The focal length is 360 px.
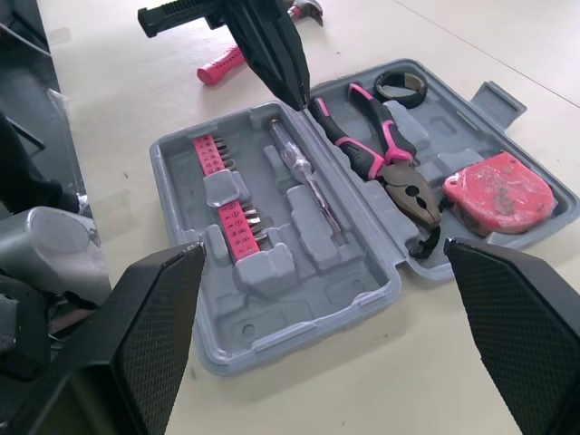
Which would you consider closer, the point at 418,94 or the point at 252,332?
the point at 252,332

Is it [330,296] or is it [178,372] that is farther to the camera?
[330,296]

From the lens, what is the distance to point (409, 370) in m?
0.20

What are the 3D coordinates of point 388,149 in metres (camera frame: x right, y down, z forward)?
(0.071, -0.053, 0.266)

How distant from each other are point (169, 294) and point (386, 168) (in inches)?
8.37

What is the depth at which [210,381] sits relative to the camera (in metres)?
0.20

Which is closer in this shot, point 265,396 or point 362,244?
point 265,396

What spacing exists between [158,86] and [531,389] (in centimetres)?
40.5

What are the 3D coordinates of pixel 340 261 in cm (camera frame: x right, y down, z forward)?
(3.0, 2.5, 22.5)

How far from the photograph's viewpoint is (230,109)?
34.6cm

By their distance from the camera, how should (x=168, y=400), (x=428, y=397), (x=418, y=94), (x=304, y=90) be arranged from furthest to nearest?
(x=418, y=94)
(x=304, y=90)
(x=428, y=397)
(x=168, y=400)

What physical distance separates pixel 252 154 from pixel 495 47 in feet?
0.94

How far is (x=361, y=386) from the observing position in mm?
196

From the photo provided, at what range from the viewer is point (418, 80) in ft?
1.04

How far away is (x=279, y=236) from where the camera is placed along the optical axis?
241mm

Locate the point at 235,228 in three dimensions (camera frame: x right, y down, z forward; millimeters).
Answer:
(-38, 5, 239)

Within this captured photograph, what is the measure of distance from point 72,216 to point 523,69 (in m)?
0.49

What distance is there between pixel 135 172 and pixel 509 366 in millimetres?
303

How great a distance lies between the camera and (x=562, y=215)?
221 mm

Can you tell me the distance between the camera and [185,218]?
0.26m

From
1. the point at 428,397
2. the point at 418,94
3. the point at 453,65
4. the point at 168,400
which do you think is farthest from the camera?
the point at 453,65

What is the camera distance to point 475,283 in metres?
0.09

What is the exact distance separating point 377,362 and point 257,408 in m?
0.07
